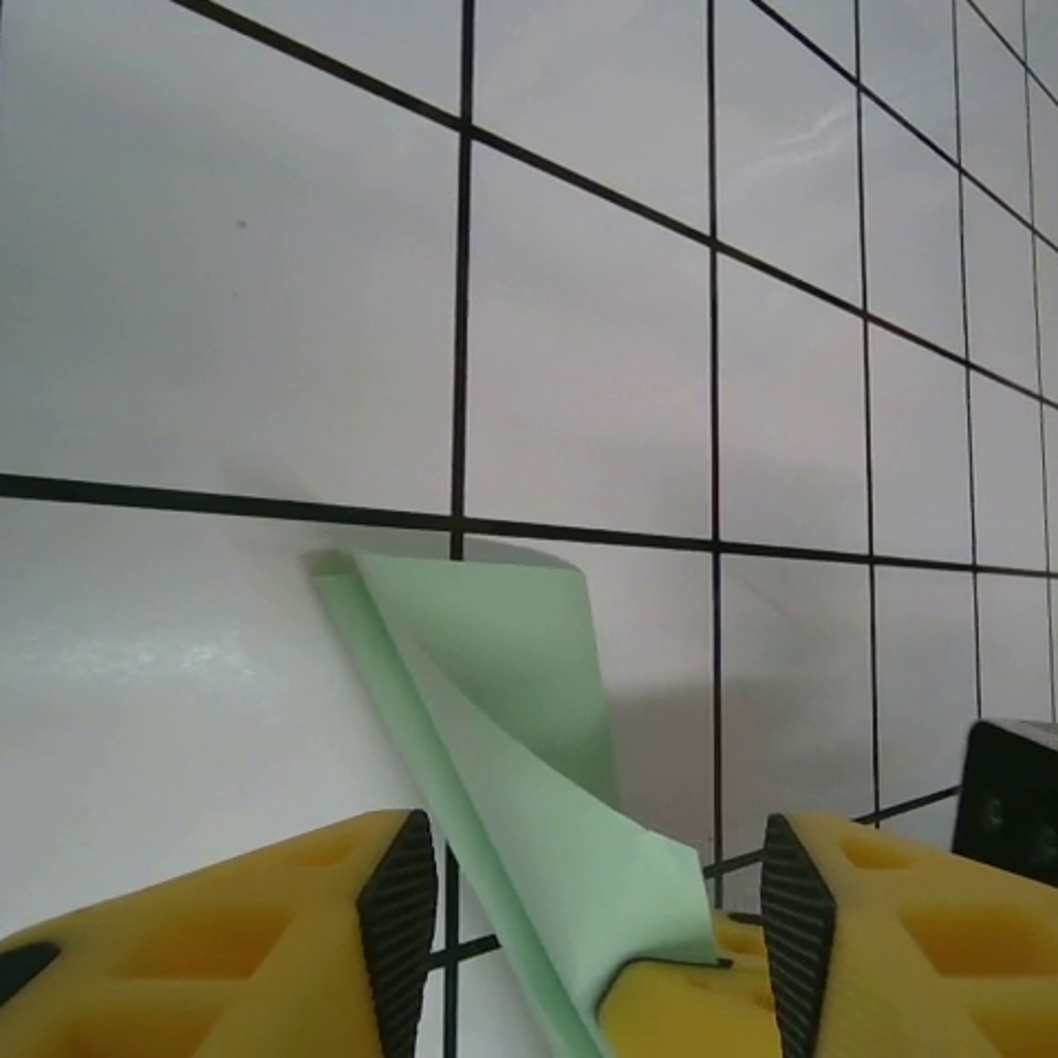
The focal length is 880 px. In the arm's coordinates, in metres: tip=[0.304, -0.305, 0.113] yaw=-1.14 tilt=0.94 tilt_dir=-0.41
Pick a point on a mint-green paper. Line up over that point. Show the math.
Mint-green paper: at (474, 651)
Going straight down, the gripper lands at: (209, 754)
Error right in the picture ≈ 0.061 m
Error up in the picture ≈ 0.018 m
Picture right, in the arm's axes = (cos(yaw), sin(yaw)) = (cos(-1.14), sin(-1.14)) = (0.418, -0.909)
Picture up, in the arm's axes = (-sin(yaw), cos(yaw)) = (0.909, 0.418)
Move = error right × picture right + error up × picture up = 0.061 × (0.418, -0.909) + 0.018 × (0.909, 0.418) = (0.042, -0.048) m
Target = tip + move = (0.304, -0.305) + (0.042, -0.048) = (0.346, -0.353) m
Distance to move = √(0.042² + (-0.048)²) = 0.064 m
Lined up already (within 0.02 m)? 0.064 ≥ 0.02, so no
